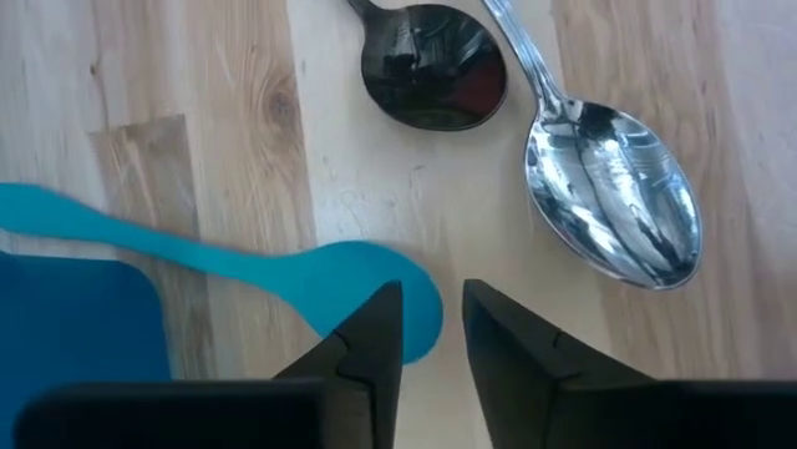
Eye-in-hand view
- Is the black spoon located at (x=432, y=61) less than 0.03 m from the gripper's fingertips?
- no
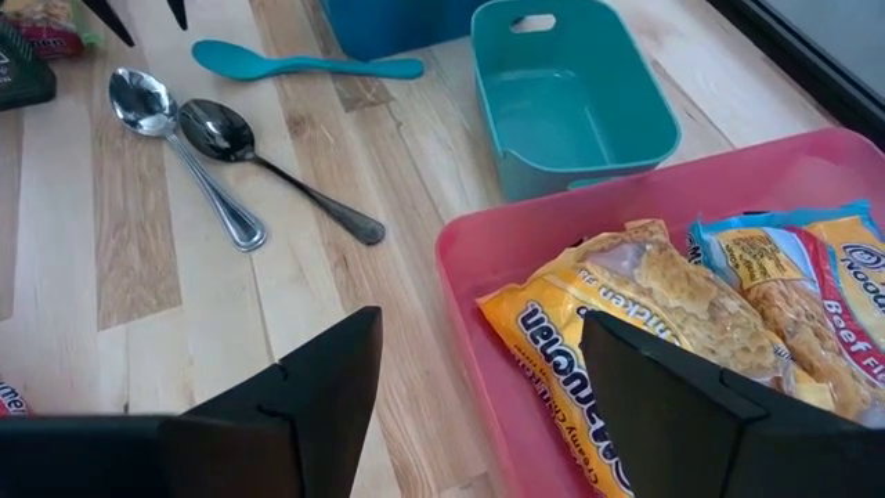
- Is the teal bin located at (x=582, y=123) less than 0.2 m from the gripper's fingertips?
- no
